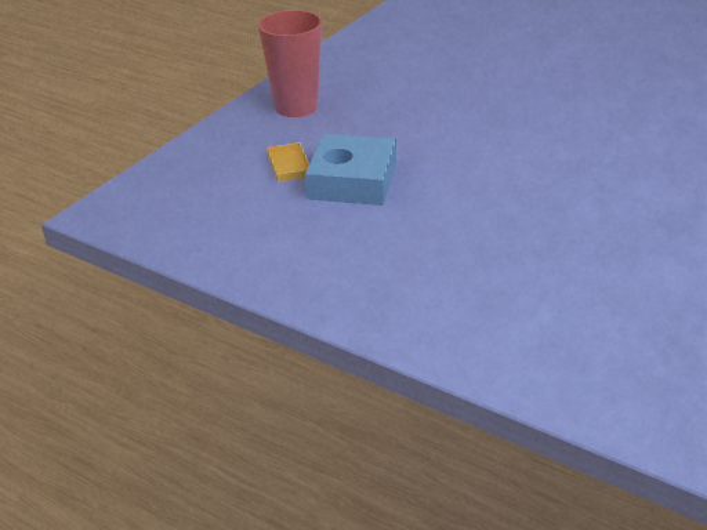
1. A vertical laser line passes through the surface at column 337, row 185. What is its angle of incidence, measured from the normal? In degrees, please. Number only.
90
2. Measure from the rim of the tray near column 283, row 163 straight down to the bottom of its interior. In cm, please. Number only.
0.8
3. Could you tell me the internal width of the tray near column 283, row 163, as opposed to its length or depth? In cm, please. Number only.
3.7
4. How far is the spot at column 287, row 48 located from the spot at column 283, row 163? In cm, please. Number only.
14.0
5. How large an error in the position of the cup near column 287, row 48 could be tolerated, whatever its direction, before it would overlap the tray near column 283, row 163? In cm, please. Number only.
7.8
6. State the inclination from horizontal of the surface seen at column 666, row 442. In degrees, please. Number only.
0
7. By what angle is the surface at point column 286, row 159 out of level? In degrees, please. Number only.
0
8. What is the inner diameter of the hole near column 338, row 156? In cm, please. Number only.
3.2
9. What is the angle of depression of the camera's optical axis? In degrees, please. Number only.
37
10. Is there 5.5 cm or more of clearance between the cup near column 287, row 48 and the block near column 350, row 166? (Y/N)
Y
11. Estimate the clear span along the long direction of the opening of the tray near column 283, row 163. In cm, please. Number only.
6.1
